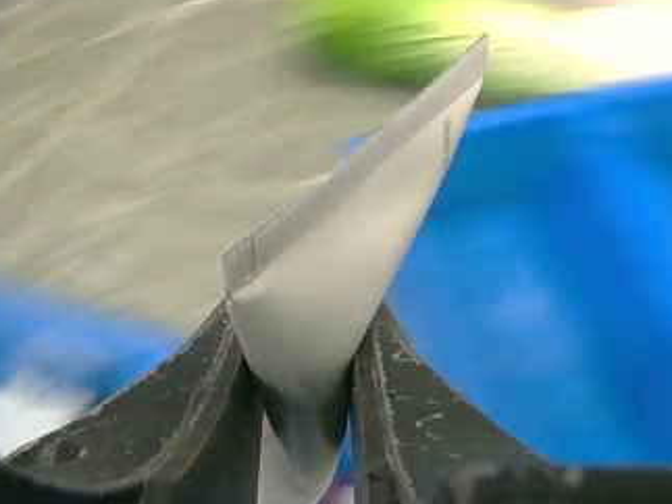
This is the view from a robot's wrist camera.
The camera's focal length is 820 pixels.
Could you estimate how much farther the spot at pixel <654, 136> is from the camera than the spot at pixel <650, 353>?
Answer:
Around 101 mm deeper.
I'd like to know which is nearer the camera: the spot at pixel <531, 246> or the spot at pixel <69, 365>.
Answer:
The spot at pixel <69, 365> is closest.
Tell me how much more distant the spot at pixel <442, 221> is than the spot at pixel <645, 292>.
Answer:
Depth difference is 111 mm.
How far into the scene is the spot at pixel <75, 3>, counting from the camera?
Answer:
619 mm from the camera.
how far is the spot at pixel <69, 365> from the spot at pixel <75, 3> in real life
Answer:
~320 mm
